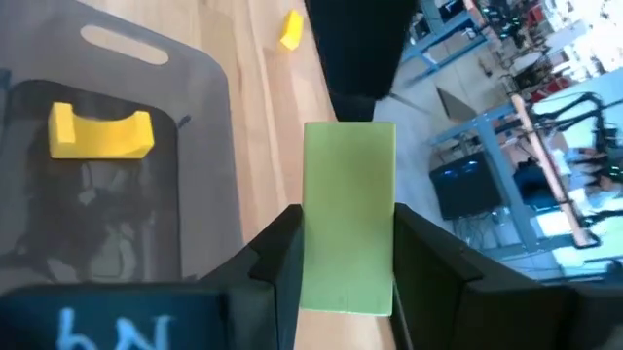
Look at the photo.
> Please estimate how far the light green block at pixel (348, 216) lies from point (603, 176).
13.1 feet
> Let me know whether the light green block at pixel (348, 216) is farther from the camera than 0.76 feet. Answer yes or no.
no
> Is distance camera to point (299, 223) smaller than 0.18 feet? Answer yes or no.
no
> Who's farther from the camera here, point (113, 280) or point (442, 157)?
point (442, 157)
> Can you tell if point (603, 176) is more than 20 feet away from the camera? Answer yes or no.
no
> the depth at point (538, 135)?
8.1 feet
